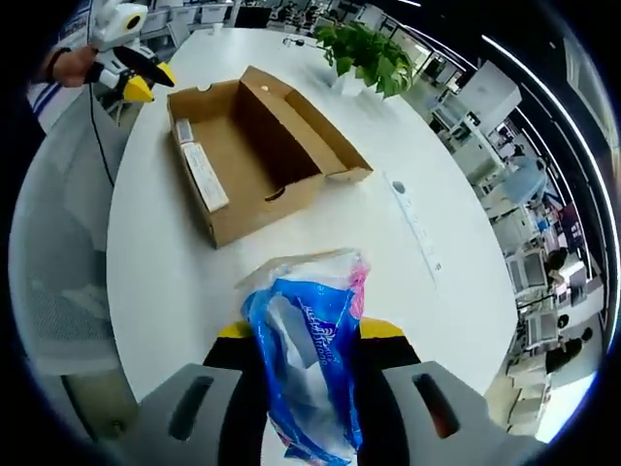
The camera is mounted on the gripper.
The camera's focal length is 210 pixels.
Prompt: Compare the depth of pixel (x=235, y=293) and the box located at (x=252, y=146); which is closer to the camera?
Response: Pixel (x=235, y=293)

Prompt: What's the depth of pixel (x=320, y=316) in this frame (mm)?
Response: 78 mm

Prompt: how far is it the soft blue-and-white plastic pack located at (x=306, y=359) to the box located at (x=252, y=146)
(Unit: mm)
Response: 372 mm

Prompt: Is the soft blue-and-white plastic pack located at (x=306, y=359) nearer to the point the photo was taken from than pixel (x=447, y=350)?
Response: Yep

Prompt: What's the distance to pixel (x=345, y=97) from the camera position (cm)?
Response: 61 cm

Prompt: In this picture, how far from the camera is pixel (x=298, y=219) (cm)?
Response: 32 cm

